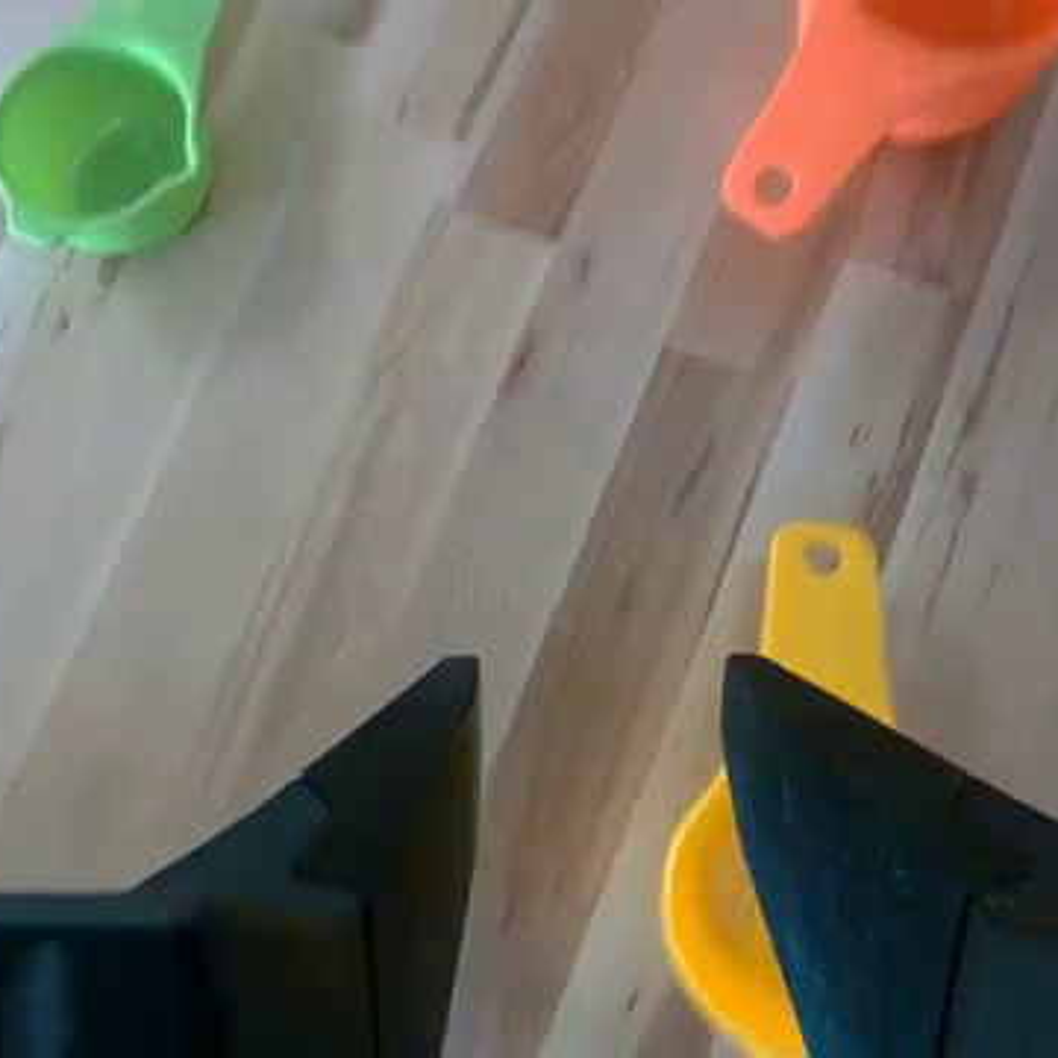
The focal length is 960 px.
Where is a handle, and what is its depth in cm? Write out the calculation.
Location: (824, 121)
Edges: (768, 102), (870, 147)
Span in the image = √((870 - 768)² + (147 - 102)²) = 111 px
True span ≈ 3.1 cm
Distance = focal length × true span / span in the image = 960 × 3.1 / 111 = 26.8 cm
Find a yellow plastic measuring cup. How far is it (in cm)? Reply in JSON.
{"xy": [824, 618], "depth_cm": 25.5}
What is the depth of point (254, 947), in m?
0.039
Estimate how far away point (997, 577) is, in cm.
28.8
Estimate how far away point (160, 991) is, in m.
0.036
